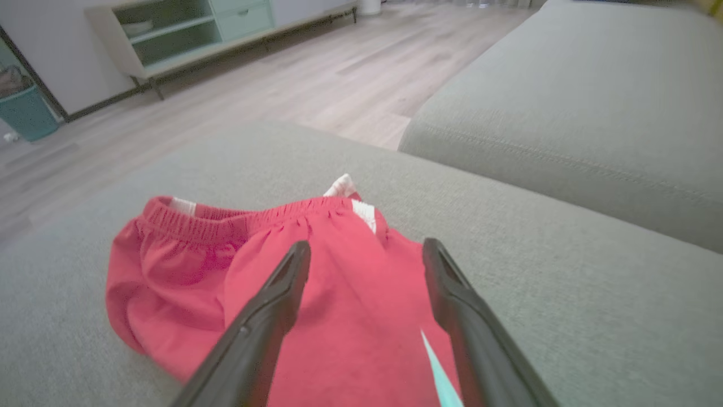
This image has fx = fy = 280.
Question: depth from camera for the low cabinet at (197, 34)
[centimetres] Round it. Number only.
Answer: 171

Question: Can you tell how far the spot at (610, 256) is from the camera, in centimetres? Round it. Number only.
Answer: 21

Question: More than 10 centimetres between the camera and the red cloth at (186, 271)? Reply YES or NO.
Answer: YES

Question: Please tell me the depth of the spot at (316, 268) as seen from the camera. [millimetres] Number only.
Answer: 145

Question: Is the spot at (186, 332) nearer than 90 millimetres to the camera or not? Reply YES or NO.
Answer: NO

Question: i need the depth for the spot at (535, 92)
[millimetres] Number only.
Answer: 437

